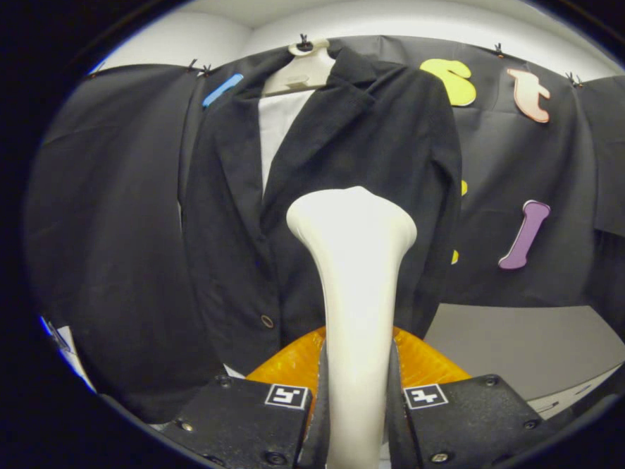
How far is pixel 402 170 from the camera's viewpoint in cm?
21.8

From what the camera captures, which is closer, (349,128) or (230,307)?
(349,128)

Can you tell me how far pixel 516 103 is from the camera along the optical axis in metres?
0.37

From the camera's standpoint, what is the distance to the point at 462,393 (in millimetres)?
46

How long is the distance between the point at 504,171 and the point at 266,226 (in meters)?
0.70

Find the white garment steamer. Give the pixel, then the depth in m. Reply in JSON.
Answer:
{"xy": [352, 262], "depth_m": 0.120}

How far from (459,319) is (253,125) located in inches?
20.47

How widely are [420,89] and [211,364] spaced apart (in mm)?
1463

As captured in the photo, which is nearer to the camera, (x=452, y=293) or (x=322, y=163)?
(x=322, y=163)

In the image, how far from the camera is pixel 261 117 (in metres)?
0.27

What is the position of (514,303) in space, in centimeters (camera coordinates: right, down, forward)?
(77.6, 32.6, 59.0)

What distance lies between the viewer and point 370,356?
0.314 feet

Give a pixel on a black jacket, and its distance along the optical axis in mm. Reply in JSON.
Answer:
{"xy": [332, 149], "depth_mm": 233}

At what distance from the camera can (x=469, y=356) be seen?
238 millimetres

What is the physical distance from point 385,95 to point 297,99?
0.367ft

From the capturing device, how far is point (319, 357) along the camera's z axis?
101mm

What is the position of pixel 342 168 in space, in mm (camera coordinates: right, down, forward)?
(30, -82, 234)

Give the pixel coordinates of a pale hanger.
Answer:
[300, 71]

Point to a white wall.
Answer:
(363,15)

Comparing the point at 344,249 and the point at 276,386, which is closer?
the point at 276,386

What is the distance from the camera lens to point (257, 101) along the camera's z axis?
0.26 metres
